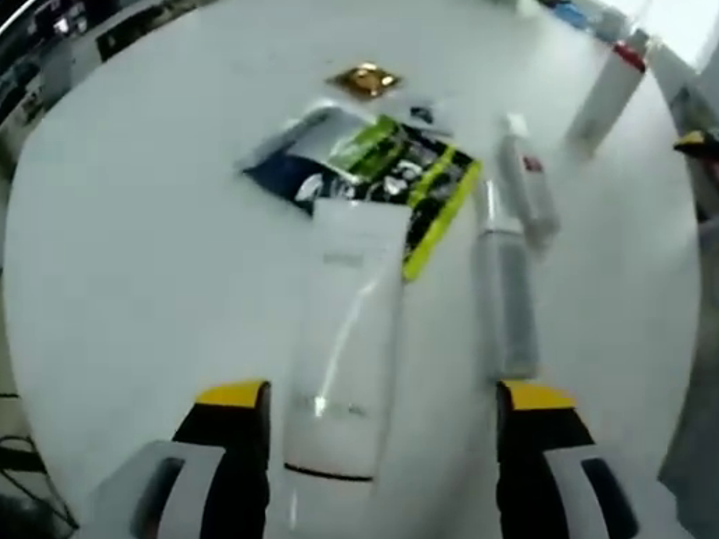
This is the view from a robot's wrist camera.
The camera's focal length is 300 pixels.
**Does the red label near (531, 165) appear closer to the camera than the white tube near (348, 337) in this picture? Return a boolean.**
false

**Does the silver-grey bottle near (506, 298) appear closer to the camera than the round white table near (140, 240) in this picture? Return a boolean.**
true

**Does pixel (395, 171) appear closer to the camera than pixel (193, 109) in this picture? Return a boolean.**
true

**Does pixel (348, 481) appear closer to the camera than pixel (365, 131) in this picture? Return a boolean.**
true

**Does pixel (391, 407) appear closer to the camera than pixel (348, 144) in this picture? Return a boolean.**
true

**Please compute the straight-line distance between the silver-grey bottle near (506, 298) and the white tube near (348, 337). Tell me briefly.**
Somewhere around 8.2 cm.

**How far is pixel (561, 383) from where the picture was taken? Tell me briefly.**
Approximately 14.5 cm.

